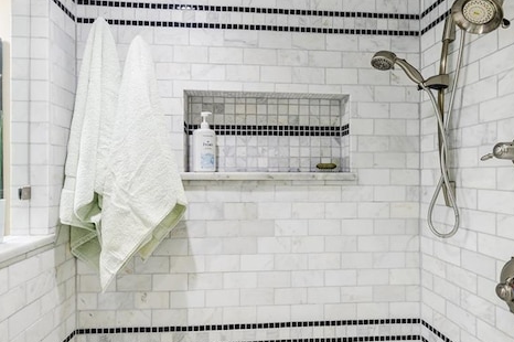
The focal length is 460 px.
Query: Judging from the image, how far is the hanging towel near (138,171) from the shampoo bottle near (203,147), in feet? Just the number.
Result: 1.0
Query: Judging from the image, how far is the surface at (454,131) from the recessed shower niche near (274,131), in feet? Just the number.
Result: 2.2
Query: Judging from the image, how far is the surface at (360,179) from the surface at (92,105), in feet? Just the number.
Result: 3.4
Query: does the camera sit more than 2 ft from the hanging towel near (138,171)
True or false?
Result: true
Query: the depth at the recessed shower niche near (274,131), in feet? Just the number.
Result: 6.1
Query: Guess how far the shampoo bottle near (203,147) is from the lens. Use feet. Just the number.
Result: 5.7
